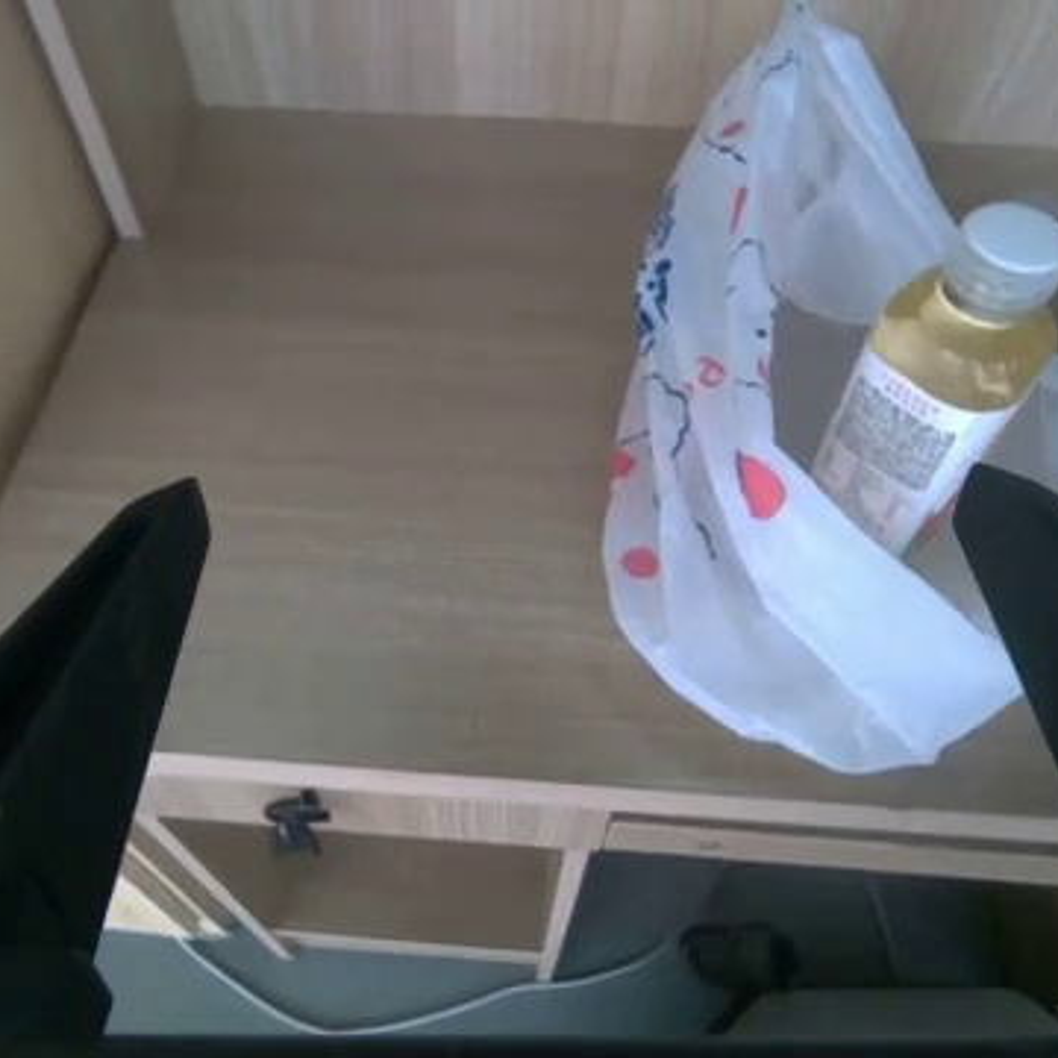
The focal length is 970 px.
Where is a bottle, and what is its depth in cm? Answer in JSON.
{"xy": [962, 342], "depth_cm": 35.6}
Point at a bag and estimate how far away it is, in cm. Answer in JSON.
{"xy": [786, 621], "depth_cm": 39.2}
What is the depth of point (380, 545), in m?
0.47
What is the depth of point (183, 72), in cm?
63.6
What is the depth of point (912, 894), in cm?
105.9
